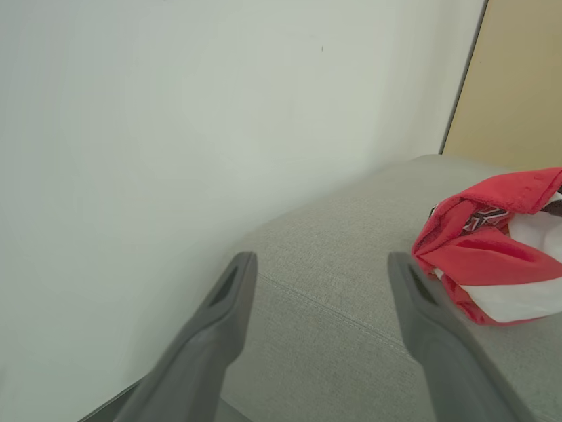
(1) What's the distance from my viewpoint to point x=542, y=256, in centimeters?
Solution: 26.0 centimeters.
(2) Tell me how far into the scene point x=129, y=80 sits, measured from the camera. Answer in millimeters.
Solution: 384 millimeters.
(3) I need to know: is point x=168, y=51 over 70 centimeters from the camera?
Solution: No.
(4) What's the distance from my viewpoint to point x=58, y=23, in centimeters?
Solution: 31.7 centimeters.
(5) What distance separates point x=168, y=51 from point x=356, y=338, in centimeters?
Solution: 38.2 centimeters.
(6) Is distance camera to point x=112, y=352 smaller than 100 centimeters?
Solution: Yes.
